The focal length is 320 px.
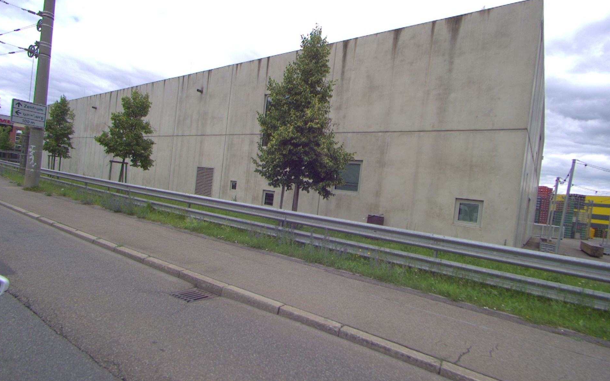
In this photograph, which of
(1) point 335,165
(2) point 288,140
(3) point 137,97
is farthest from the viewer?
(3) point 137,97

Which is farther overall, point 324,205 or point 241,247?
point 324,205

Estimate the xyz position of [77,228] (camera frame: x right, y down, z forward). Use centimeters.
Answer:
(-558, 89, 787)

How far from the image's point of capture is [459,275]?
19.8 ft

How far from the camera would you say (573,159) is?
28.6 ft

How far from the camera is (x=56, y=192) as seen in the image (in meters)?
14.5

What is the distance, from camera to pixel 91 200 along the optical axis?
40.2 feet

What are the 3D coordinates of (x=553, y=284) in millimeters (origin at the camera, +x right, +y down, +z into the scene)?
(5083, 1847, 6417)

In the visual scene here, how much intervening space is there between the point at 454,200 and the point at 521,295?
197 inches

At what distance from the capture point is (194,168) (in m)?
18.9

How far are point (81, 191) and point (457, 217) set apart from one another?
1497 cm

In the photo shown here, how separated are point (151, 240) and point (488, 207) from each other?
937cm

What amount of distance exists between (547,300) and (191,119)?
61.7ft

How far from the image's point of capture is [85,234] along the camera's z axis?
7.30m

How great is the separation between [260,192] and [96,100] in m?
22.2

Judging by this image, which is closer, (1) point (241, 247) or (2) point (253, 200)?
(1) point (241, 247)

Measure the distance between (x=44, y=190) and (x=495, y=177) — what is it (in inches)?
736

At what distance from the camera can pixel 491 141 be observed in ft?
31.7

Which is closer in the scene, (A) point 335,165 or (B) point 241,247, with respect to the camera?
(B) point 241,247

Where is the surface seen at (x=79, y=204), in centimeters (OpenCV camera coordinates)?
(-843, 51, 1198)

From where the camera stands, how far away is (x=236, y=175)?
16541 mm

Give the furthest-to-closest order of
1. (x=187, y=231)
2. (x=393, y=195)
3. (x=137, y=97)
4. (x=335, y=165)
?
(x=137, y=97), (x=393, y=195), (x=335, y=165), (x=187, y=231)

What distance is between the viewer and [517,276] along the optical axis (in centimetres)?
648
